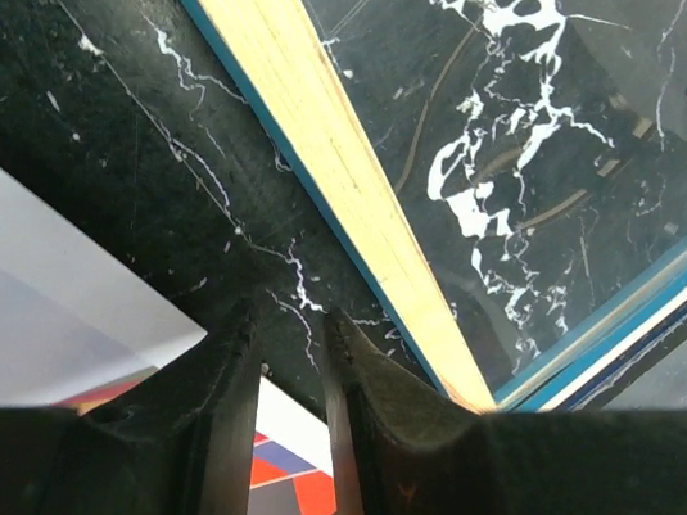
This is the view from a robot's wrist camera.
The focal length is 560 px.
Tell me the distance from the camera to the spot at (483,58). In inches, please.
Roughly 6.0 inches.
Is the spot at (470,172) or is the spot at (236,35) the farther one from the camera?
The spot at (470,172) is farther.
Please tell me the depth of the spot at (248,188) as seen from the camera. In inches, please.
I'd estimate 5.3 inches.
How far away from the viewer does the spot at (136,75) sit, in inches?
Roughly 4.1 inches from the viewpoint.
Is the spot at (643,130) nearer the camera than the spot at (338,330) is? Write 1 for yes and 0 for no.
0
